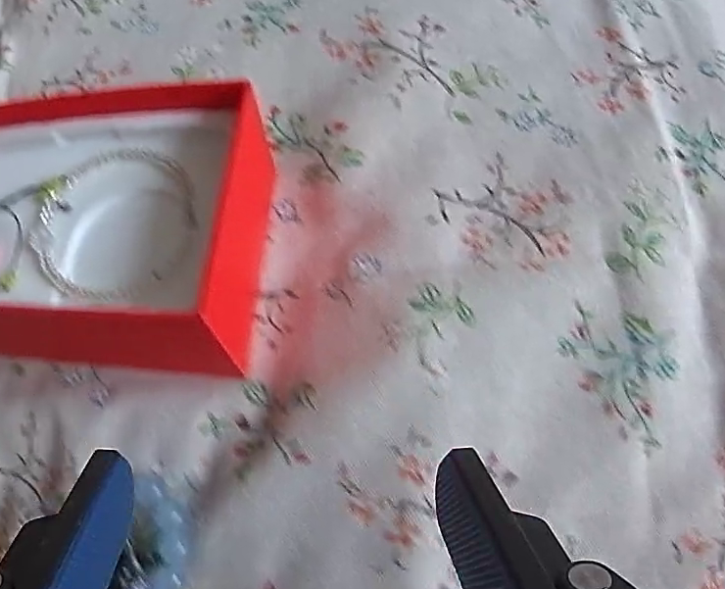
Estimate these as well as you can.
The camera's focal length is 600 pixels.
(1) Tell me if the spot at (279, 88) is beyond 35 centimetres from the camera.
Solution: No
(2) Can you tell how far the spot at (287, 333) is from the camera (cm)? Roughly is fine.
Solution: That's 22 centimetres.
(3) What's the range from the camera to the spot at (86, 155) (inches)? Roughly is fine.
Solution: I'd say 9 inches.
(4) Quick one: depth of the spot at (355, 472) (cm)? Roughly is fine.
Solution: That's 19 centimetres.
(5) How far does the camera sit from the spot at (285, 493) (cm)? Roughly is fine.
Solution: I'd say 19 centimetres.
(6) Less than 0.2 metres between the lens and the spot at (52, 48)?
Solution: No
